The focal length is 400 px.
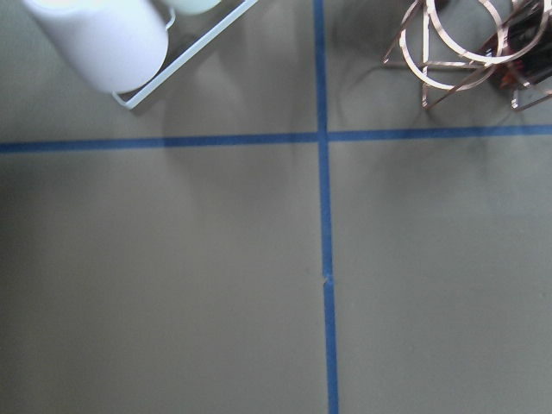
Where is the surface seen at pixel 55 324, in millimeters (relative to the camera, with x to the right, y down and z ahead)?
(-206, 108, 373)

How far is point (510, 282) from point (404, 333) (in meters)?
0.114

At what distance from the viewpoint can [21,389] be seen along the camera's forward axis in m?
0.371

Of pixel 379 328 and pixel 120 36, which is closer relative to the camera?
pixel 120 36

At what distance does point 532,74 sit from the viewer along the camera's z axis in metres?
0.336

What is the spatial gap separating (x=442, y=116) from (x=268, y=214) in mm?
193

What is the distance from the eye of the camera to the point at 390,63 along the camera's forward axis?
0.389 metres

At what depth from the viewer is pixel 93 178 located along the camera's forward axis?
1.243 feet

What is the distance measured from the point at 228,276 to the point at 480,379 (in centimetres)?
26.0

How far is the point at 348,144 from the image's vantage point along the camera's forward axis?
1.265ft

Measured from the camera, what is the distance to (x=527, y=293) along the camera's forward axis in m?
0.384

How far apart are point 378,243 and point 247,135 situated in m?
0.161

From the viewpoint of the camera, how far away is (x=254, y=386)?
1.232ft

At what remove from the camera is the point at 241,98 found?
385 mm

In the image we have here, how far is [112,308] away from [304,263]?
0.185 m

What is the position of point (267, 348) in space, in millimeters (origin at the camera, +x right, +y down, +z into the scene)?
(-8, 131, 377)

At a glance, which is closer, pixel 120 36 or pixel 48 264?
pixel 120 36

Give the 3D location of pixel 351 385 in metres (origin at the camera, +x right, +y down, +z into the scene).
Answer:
(0.071, 0.166, 0.377)

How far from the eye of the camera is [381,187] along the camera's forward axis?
385mm

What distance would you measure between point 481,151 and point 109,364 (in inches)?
16.05
